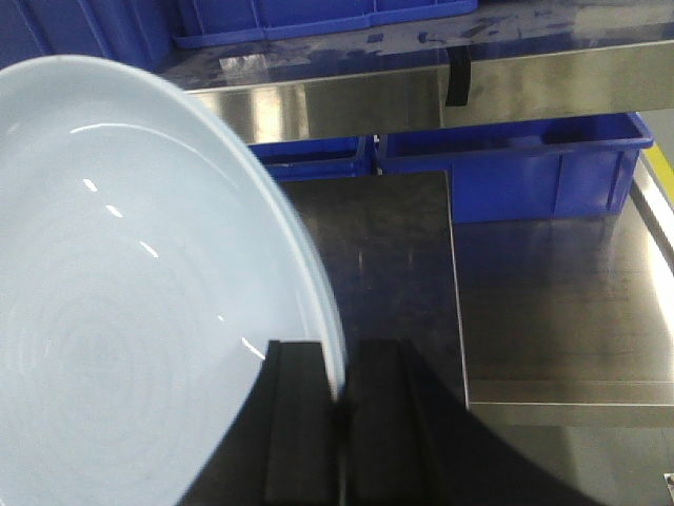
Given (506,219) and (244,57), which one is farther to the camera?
(506,219)

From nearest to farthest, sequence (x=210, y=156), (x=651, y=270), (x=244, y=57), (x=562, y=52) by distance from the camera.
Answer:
1. (x=210, y=156)
2. (x=562, y=52)
3. (x=244, y=57)
4. (x=651, y=270)

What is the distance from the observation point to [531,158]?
93.6 centimetres

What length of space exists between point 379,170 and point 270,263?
0.85 metres

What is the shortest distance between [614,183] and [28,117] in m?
1.00

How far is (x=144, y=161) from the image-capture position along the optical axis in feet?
0.49

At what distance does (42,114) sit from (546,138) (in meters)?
1.06

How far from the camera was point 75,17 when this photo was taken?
1.658ft

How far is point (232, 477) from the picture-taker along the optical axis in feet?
0.24

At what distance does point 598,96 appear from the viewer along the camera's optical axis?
43.1cm

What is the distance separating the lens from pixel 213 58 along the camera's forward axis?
57.0 cm

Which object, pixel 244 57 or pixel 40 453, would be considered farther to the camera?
pixel 244 57

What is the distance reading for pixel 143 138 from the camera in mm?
147

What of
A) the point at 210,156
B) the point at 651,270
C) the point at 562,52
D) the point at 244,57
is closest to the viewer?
the point at 210,156

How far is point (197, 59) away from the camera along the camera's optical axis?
1.888 feet

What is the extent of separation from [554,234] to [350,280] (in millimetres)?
714

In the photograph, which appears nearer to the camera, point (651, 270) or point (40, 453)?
point (40, 453)

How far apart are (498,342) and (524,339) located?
40 mm

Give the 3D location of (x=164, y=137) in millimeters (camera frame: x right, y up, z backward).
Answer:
(-47, 27, -144)

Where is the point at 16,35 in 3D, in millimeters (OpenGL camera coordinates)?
(-319, 198, -521)

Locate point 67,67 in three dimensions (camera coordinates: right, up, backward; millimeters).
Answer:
(-72, 44, -140)

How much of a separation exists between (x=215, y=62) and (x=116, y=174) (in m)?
0.43

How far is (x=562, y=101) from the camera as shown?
0.44 meters
